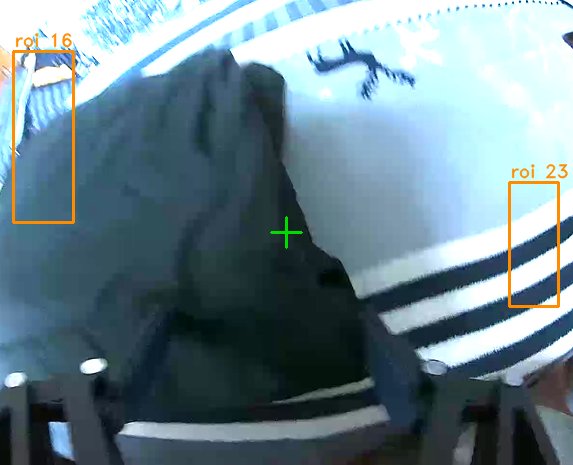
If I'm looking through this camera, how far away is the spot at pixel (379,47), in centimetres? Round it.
22

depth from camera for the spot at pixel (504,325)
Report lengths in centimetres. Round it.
12

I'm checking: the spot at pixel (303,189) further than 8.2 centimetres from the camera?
Yes.

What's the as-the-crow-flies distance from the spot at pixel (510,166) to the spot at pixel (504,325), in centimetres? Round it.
10

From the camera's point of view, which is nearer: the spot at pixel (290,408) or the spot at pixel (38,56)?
spot at pixel (290,408)

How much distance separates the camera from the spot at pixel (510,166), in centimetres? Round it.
14

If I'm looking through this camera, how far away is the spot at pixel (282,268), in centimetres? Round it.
13

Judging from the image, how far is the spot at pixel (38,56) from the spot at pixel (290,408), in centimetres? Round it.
118

